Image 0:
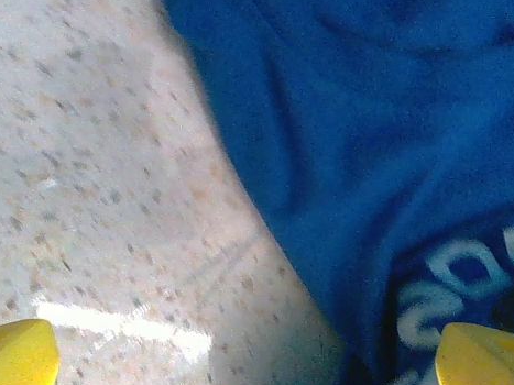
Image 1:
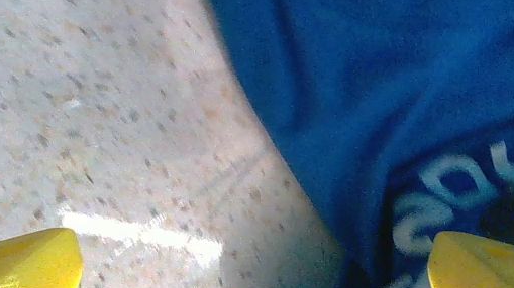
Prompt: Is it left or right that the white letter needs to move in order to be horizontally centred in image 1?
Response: left

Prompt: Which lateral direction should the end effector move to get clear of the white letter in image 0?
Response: left

